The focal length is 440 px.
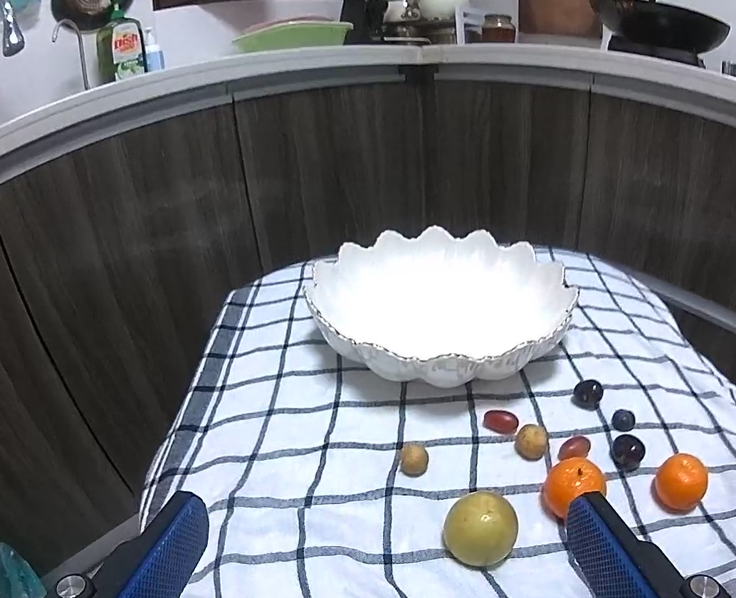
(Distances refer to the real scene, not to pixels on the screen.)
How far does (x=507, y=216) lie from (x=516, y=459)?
64.1 centimetres

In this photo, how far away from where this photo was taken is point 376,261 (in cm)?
54.6

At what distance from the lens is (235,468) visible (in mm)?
321

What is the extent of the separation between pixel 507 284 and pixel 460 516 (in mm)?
337

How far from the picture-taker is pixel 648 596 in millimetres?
54

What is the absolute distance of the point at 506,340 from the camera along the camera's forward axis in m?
0.444

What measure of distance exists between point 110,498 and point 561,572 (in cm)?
75.6

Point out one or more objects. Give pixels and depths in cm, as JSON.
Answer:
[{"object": "white scalloped bowl", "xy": [440, 322], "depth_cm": 48.2}, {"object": "checked cloth", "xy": [320, 527], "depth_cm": 26.8}, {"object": "yellow-green round fruit", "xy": [480, 529], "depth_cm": 22.2}]

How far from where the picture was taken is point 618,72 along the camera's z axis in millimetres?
548

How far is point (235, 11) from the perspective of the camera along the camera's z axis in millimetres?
1029

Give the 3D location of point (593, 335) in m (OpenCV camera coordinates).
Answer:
(0.252, 0.034, 0.445)

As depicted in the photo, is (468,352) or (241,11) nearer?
(468,352)

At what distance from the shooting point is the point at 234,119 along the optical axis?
0.636 m

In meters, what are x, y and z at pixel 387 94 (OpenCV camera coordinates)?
(0.035, -0.422, 0.828)

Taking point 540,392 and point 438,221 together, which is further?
point 438,221

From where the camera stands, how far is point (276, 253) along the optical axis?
771 mm

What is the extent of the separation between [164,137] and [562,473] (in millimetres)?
637

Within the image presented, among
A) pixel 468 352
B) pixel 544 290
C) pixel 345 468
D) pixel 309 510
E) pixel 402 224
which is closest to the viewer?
pixel 309 510
